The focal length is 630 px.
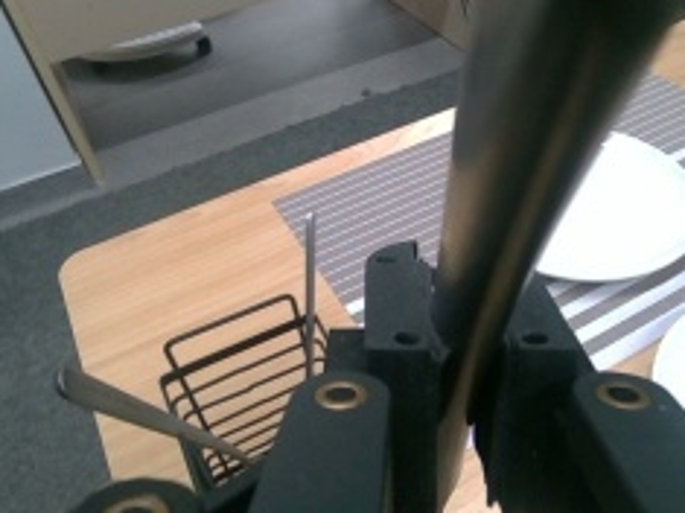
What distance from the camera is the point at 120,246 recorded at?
1.868 ft

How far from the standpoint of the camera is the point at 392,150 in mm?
629

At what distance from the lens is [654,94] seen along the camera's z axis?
650 mm

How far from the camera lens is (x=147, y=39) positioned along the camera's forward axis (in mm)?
1933

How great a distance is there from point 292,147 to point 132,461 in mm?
1309

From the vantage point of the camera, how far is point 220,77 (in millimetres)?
1963

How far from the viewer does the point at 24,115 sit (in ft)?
4.836

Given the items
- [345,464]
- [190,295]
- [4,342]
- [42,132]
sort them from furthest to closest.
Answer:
[42,132] → [4,342] → [190,295] → [345,464]

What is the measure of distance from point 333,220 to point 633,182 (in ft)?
0.883

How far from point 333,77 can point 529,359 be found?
6.238 ft

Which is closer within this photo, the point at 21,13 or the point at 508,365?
the point at 508,365

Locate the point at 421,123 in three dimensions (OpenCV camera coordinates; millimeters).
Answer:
(82, -138, 654)

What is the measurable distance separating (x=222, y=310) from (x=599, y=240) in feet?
1.010

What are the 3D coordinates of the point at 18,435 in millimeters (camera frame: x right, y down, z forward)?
(-569, 316, 1141)

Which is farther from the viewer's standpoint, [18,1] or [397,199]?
[18,1]

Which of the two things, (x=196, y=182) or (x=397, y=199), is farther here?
(x=196, y=182)

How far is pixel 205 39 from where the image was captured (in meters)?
2.070

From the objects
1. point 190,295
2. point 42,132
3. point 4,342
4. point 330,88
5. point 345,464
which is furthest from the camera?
point 330,88

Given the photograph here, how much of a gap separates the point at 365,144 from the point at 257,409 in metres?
0.308

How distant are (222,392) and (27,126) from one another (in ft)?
4.210

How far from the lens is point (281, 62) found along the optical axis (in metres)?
1.984

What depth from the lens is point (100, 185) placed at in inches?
64.28

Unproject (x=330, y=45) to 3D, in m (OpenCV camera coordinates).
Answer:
(-0.035, -0.679, 2.037)
